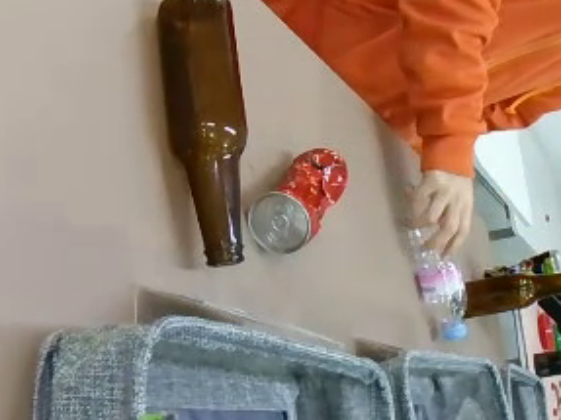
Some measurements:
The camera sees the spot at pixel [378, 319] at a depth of 0.733 m.
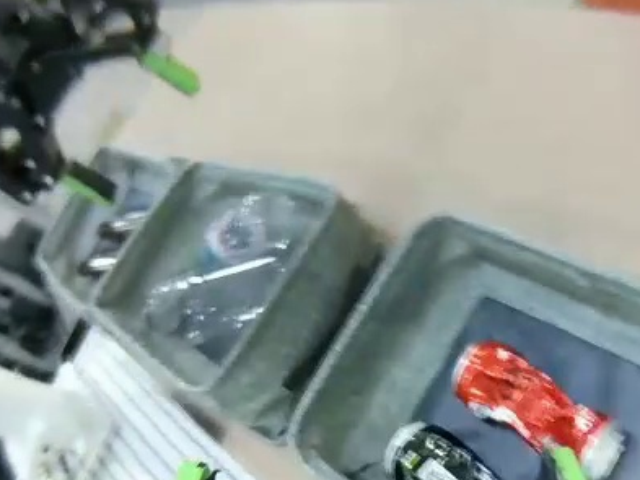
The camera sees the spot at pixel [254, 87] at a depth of 0.876 m.
